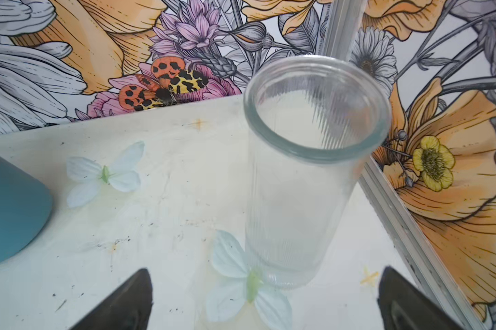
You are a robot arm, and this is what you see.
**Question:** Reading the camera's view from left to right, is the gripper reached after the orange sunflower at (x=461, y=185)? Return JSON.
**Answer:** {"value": "no"}

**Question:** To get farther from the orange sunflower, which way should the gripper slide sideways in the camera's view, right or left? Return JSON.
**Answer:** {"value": "left"}

